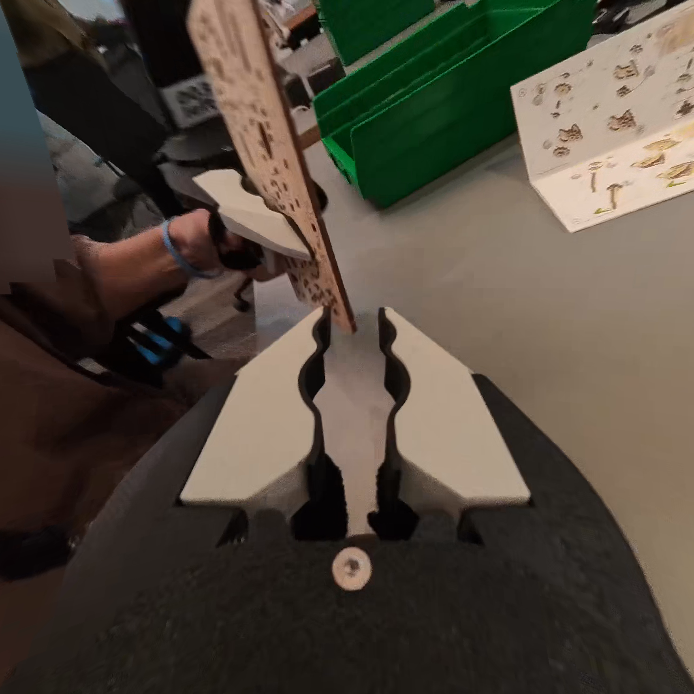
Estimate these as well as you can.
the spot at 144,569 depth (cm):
5.5
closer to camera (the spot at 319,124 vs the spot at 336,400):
spot at 336,400
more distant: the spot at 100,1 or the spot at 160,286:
spot at 100,1
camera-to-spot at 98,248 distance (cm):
37.9
